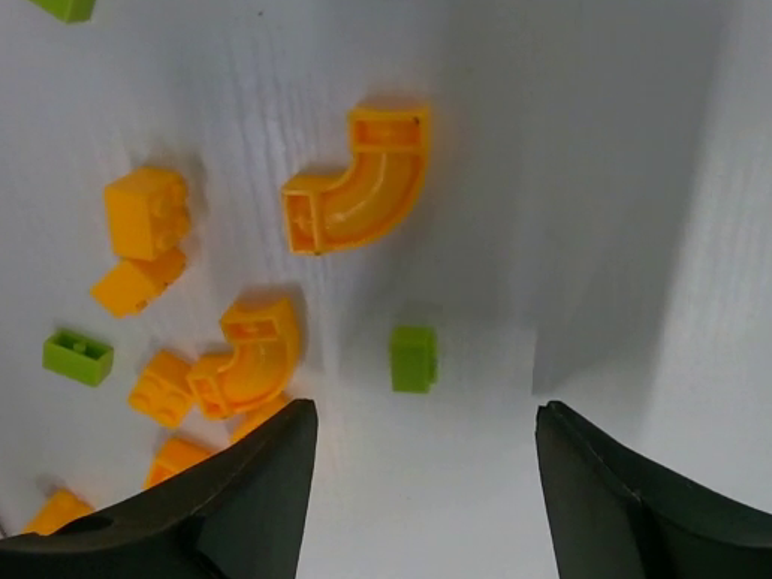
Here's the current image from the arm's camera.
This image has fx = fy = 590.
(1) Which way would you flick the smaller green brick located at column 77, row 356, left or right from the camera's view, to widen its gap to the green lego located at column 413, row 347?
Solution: left
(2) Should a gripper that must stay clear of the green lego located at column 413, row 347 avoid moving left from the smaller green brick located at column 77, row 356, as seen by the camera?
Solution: no
